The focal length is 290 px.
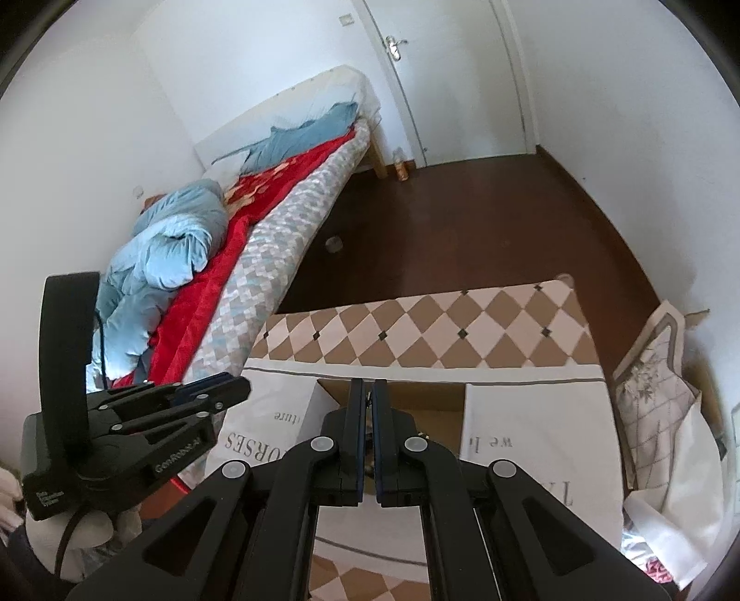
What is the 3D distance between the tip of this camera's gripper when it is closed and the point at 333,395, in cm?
23.9

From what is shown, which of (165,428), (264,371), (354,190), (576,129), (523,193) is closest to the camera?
(165,428)

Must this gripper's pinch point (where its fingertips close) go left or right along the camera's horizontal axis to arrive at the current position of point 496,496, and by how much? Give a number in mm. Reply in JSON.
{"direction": "right", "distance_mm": 32}

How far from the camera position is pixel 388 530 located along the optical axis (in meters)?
0.247

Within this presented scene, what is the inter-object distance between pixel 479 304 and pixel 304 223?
65.5cm

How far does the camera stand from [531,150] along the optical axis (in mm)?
1607

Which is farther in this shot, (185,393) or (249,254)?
(249,254)

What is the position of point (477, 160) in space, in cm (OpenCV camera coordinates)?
(80.2, -112.2, 176.1)

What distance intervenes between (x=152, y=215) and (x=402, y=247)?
47.82 inches

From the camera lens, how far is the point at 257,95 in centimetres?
157.9

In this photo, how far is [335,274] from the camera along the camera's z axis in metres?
1.378

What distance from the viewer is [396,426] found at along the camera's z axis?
0.299 feet

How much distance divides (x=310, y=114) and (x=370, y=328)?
6.198 ft

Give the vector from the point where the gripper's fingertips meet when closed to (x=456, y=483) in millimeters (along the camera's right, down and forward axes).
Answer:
(21, 6, -69)

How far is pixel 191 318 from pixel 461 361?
0.592 meters

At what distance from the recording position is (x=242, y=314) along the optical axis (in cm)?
61.2

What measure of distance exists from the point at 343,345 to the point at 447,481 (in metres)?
0.393

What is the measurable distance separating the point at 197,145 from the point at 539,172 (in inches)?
108.33

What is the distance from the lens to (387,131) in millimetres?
1764

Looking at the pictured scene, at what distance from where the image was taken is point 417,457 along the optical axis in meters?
0.072

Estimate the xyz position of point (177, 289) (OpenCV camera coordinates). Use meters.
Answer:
(-0.608, -0.079, 0.759)

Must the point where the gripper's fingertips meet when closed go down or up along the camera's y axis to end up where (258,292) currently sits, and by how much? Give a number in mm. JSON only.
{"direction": "up", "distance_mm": 88}

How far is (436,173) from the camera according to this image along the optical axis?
1803 millimetres

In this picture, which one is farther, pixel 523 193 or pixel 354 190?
pixel 354 190

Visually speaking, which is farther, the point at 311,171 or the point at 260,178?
the point at 260,178

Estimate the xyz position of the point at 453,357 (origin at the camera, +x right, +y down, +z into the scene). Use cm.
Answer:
(11.4, 5.8, 36.8)

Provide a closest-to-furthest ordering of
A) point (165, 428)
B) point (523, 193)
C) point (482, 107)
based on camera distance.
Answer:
point (165, 428) → point (523, 193) → point (482, 107)
